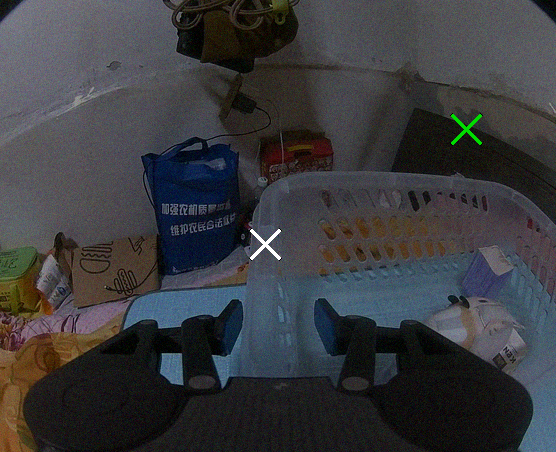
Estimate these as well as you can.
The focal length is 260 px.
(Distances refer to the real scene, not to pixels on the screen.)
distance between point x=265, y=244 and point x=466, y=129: 1.05 metres
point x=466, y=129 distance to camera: 0.72 metres
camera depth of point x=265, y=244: 0.14 metres
